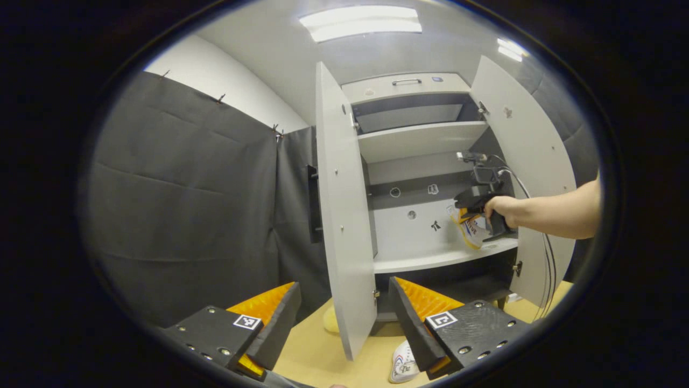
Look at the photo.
Quick one: depth of point (310, 156), in m? Round it. Number only. Answer: 1.06
Quick one: depth of point (295, 141), in m? Round it. Number only. Answer: 1.10
Quick one: depth of point (243, 307), in m? Round it. Number only. Answer: 0.08
Quick one: depth of point (315, 272), in m? Round it. Number only. Answer: 0.97
Quick one: depth of point (310, 250), in m? Round it. Number only. Answer: 0.99
Quick one: depth of point (456, 305), in m? Round it. Number only. Answer: 0.07
What's the distance to point (212, 177) from the camera position, in m? Round it. Number only. Answer: 0.69
What's the length of the vector from point (456, 305) to point (243, 307), in m? Round it. Number only. Answer: 0.14
